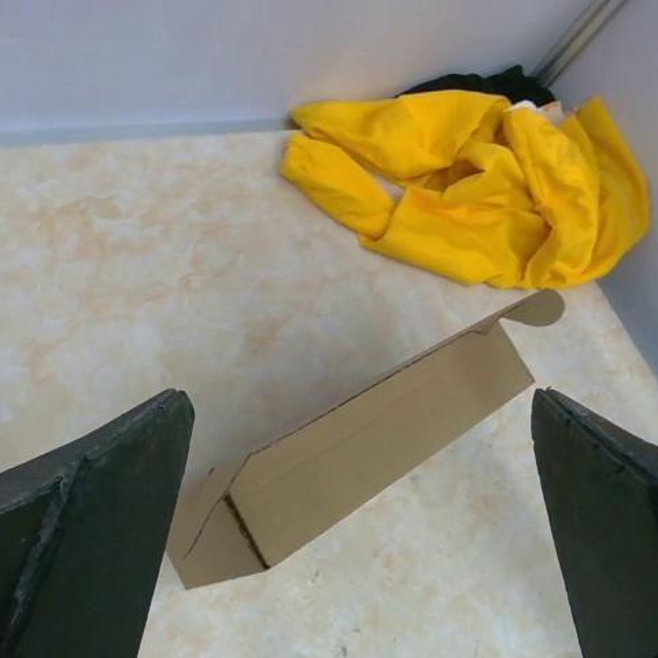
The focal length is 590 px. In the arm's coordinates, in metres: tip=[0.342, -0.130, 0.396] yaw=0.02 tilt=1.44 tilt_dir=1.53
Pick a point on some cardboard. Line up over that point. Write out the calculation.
Cardboard: at (266, 501)
Spot straight below the gripper: (159, 600)
Offset right in the image ≈ 0.030 m
Offset up in the image ≈ 0.031 m
Image right, in the arm's axes = (cos(yaw), sin(yaw)) = (cos(0.02), sin(0.02)) = (1.000, 0.020)
Image up, in the arm's axes = (-sin(yaw), cos(yaw)) = (-0.020, 1.000)
Move = offset right × image right + offset up × image up = 0.030 × (1.000, 0.020) + 0.031 × (-0.020, 1.000) = (0.029, 0.032) m
New position = tip + move = (0.342, -0.130) + (0.029, 0.032) = (0.371, -0.098) m
Length of the move = √(0.029² + 0.032²) = 0.043 m
Lined up to begin with (within 0.02 m)? 0.043 ≥ 0.02, so no
